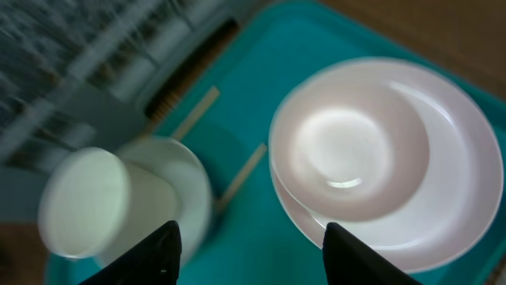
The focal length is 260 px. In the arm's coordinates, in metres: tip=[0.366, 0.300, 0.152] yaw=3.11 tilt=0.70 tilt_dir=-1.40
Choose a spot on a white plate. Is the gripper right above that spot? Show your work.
White plate: pixel (425, 233)
Spot straight below the gripper: (279, 219)
Offset right in the image ≈ 0.122 m
Offset up in the image ≈ -0.009 m
Image right, in the arm's axes = (cos(yaw), sin(yaw)) = (cos(3.11), sin(3.11)) = (-1.000, 0.032)
Image up, in the arm's axes = (-sin(yaw), cos(yaw)) = (-0.032, -1.000)
Move = offset right × image right + offset up × image up = 0.122 × (-1.000, 0.032) + (-0.009) × (-0.032, -1.000) = (-0.122, 0.013) m
Goal = tip + move = (0.366, 0.300) + (-0.122, 0.013) = (0.244, 0.313) m
Length of the move = √((-0.122)² + 0.013²) = 0.123 m
Lined up (within 0.02 m)? 0.123 ≥ 0.02, so no
